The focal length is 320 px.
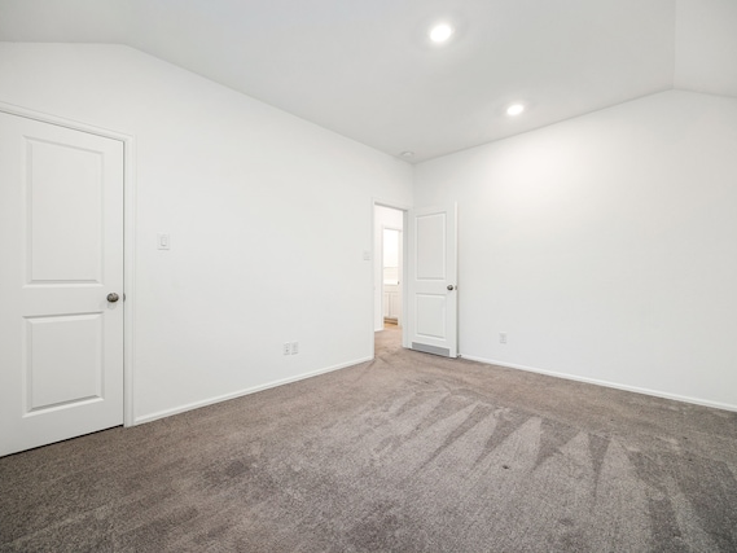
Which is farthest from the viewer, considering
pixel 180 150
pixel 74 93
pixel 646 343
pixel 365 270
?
pixel 365 270

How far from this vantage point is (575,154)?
3.53 meters

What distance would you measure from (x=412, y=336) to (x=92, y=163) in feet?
13.4

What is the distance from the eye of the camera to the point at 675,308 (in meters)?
3.02

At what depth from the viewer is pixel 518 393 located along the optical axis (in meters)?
3.12

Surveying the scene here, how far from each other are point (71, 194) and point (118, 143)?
1.61 feet

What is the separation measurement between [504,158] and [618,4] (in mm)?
2023

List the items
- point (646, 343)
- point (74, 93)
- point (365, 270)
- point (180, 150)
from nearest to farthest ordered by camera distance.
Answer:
1. point (74, 93)
2. point (180, 150)
3. point (646, 343)
4. point (365, 270)

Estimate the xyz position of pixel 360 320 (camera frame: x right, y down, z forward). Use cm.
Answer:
(-11, 56, 408)

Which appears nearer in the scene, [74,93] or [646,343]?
[74,93]

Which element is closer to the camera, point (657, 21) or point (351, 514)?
point (351, 514)

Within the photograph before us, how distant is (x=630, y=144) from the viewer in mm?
3225

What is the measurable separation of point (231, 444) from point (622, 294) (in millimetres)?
3698

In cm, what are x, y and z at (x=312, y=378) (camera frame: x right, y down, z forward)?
(-61, 110, 343)

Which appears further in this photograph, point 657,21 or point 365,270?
point 365,270

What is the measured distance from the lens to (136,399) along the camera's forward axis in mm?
2301

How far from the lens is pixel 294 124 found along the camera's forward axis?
335 cm

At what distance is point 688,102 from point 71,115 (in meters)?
4.88

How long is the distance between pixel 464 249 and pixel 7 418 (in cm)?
449

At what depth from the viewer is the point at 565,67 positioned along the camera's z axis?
105 inches

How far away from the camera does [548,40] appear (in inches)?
91.9

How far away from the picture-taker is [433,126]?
367 cm

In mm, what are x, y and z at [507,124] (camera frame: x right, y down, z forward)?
(1528, -1683, 3662)
